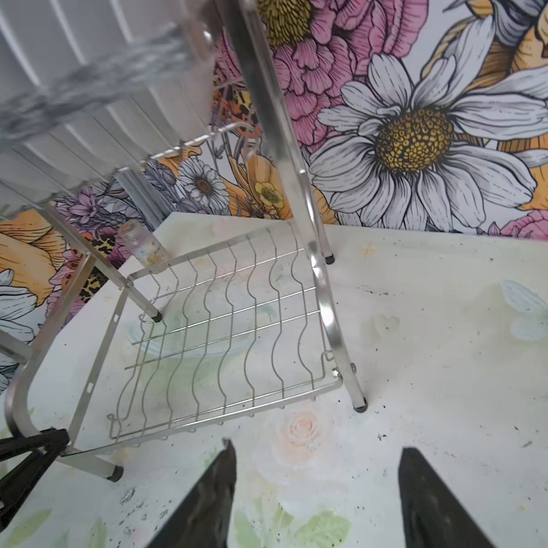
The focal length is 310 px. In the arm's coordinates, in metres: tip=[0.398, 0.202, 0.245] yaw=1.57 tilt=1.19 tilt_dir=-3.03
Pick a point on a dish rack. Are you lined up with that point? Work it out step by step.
Dish rack: pixel (236, 343)
Going straight down, the gripper lands at: (395, 535)
Offset right in the picture ≈ -0.197 m
Offset up in the picture ≈ 0.212 m
Picture right, in the arm's axes = (cos(yaw), sin(yaw)) = (cos(1.57), sin(1.57)) = (0.001, 1.000)
Picture up, in the arm's axes = (-sin(yaw), cos(yaw)) = (-1.000, 0.001)
Move = offset right × picture right + offset up × picture up = -0.197 × (0.001, 1.000) + 0.212 × (-1.000, 0.001) = (-0.212, -0.197) m
Goal = tip + move = (0.398, 0.202) + (-0.212, -0.197) = (0.186, 0.005) m
Distance to move = √((-0.212)² + (-0.197)²) = 0.289 m
Lined up (within 0.02 m)? 0.289 ≥ 0.02, so no
